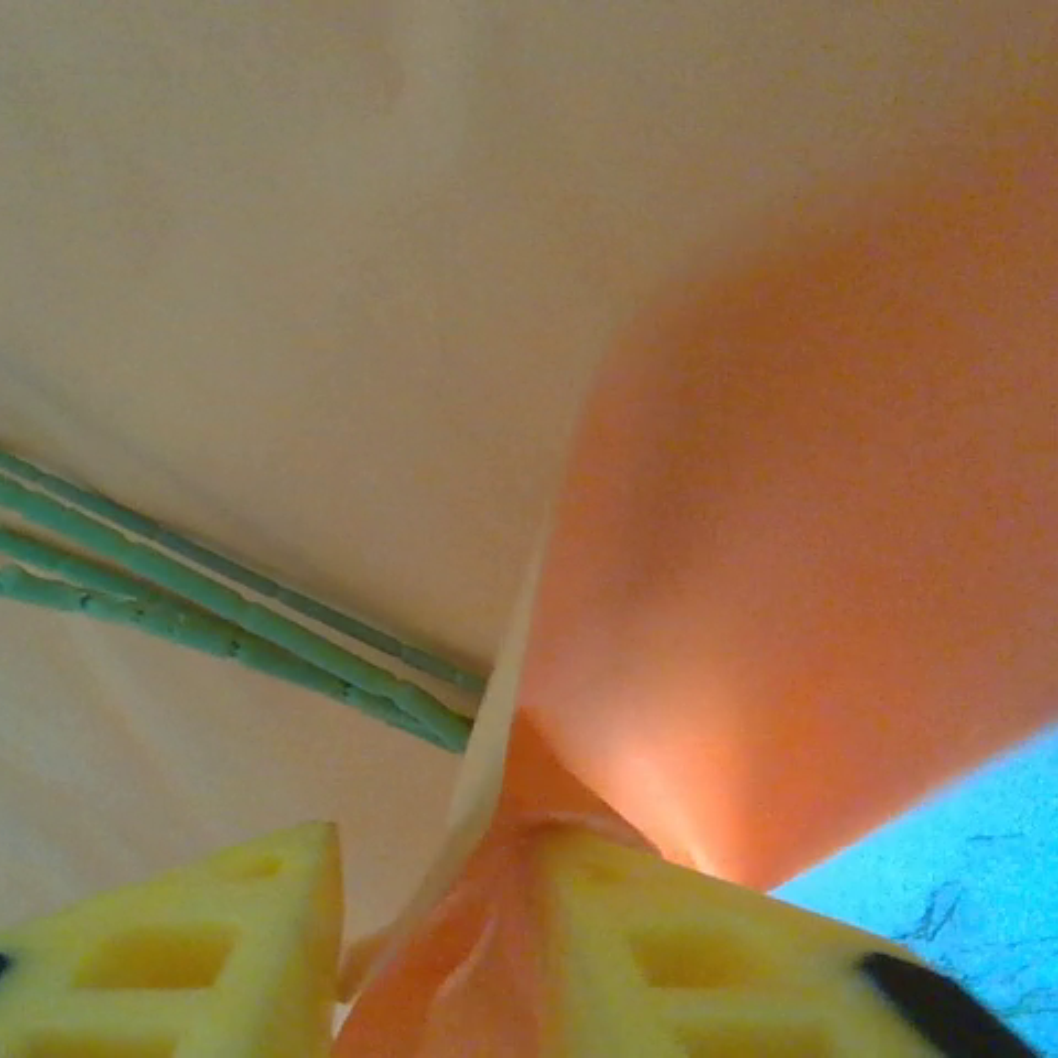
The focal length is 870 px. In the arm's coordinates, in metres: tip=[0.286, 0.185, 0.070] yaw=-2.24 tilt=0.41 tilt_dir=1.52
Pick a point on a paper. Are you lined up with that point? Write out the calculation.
Paper: pixel (278, 221)
Spot straight below the gripper: (562, 554)
Gap right in the image ≈ -0.044 m
Gap up in the image ≈ 0.047 m
Image right, in the arm's axes = (cos(yaw), sin(yaw)) = (cos(-2.24), sin(-2.24)) = (-0.620, -0.784)
Image up, in the arm's axes = (-sin(yaw), cos(yaw)) = (0.784, -0.620)
Move = gap right × image right + gap up × image up = -0.044 × (-0.620, -0.784) + 0.047 × (0.784, -0.620) = (0.064, 0.005) m
Target = tip + move = (0.286, 0.185) + (0.064, 0.005) = (0.350, 0.190) m
Distance to move = √(0.064² + 0.005²) = 0.064 m
Lined up (within 0.02 m)? 0.064 ≥ 0.02, so no
